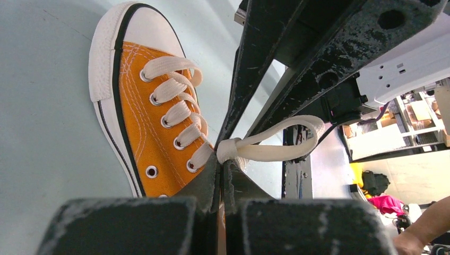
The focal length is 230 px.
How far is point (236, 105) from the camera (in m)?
0.125
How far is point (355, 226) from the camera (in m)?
0.031
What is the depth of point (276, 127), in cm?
12.6
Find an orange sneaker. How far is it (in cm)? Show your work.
Location: (140, 122)
Edge pixels: (94, 107), (195, 93)
Size in pixels = sqrt((195 - 94)^2 + (107 - 93)^2) = 102 px
Actual size ≈ 7.1 cm
Distance from the camera = focal length * actual size / size in pixels = 230 * 7.1 / 102 = 16.0 cm
